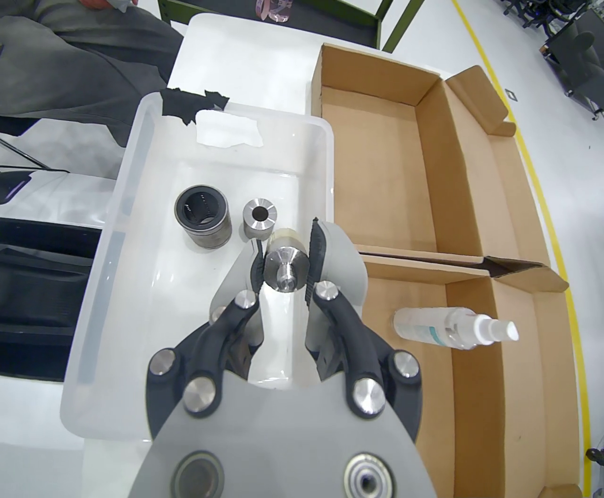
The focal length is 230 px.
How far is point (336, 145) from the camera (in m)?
0.358
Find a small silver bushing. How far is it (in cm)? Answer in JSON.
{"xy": [259, 219], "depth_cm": 26.7}
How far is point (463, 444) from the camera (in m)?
0.257
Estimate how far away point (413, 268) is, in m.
0.254
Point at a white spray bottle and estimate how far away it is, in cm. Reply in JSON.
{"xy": [447, 327], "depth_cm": 21.2}
